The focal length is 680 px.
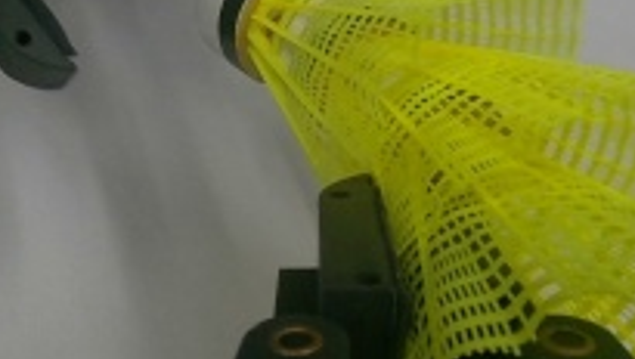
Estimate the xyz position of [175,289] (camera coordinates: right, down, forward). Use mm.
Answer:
(-36, 28, 173)

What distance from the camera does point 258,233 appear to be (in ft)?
0.610

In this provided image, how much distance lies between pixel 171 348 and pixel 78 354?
21 millimetres

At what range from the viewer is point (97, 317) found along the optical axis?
0.165m

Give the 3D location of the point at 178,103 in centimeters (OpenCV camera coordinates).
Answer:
(-4.2, -2.3, 20.5)

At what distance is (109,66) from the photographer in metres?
0.208

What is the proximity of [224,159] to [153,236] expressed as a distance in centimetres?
3.2

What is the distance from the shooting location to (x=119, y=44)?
21.4 cm

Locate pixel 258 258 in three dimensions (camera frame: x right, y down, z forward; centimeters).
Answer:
(-1.6, 2.1, 18.2)

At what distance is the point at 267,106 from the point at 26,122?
0.070m

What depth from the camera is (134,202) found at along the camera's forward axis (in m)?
0.184

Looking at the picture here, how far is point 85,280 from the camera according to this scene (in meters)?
0.169

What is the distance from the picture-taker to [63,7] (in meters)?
0.217

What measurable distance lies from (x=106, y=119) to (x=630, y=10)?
0.211 m

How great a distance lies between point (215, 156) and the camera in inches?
7.77

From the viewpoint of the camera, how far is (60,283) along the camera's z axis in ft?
0.551
